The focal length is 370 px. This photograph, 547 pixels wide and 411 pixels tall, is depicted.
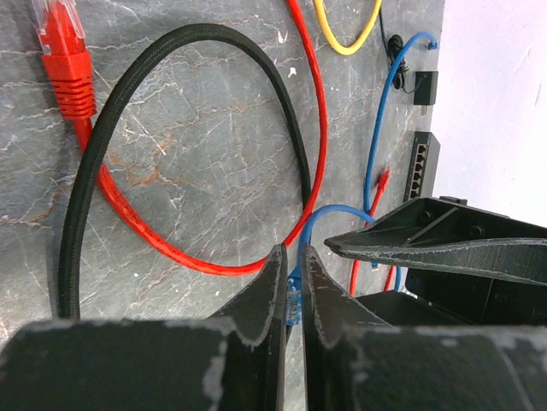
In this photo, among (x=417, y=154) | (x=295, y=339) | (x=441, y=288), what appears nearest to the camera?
(x=295, y=339)

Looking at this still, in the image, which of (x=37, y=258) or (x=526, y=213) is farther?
(x=526, y=213)

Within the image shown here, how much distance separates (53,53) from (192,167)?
0.266ft

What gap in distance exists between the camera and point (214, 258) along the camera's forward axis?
219 millimetres

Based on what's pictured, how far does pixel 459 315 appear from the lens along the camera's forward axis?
0.651 feet

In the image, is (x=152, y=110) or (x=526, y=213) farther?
(x=526, y=213)

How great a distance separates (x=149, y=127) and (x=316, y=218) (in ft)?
0.599

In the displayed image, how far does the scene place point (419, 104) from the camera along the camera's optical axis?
1.764 ft

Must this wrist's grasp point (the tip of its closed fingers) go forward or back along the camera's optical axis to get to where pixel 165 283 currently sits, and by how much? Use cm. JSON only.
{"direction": "forward", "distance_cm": 4.2}

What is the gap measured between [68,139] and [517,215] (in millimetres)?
743

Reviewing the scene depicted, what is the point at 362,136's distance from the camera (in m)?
0.388

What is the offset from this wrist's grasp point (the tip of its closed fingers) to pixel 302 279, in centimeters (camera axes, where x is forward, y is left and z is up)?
(-4.5, 0.0, -0.2)

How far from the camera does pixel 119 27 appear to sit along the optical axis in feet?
0.490

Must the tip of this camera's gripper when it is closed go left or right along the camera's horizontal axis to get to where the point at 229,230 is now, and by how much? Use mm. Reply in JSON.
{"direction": "left", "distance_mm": 35}

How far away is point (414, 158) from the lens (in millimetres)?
576

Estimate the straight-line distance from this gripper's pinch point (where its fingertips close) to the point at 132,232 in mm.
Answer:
75

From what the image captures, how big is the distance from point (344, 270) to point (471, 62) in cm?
49.0

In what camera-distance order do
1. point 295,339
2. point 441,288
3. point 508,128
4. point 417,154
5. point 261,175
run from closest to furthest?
point 295,339 < point 441,288 < point 261,175 < point 417,154 < point 508,128

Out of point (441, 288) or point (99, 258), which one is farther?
point (441, 288)

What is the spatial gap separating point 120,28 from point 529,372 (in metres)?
0.167

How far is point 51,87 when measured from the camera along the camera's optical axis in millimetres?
133

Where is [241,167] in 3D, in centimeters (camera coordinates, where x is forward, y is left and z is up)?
(22.6, 1.9, 2.3)

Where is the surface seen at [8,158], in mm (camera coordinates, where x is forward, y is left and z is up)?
(126, 86, 15)

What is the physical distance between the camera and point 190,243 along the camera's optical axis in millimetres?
200

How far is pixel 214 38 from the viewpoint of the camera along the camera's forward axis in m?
0.167

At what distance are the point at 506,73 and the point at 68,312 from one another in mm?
724

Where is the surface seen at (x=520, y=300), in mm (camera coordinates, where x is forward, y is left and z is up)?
(175, -123, -48)
